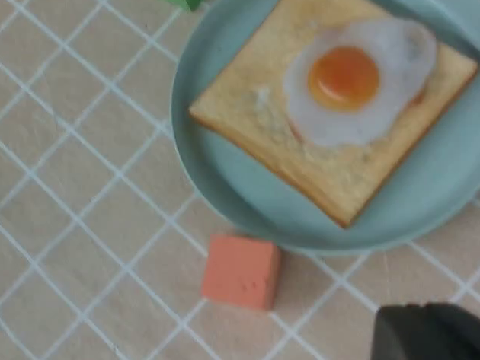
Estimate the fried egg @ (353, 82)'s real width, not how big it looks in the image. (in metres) My estimate is 0.076 m.
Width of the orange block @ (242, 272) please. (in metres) Looks like 0.038 m.
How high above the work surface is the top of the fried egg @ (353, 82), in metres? It reaches 0.027 m.
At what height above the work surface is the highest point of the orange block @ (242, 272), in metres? Its top is 0.034 m up.
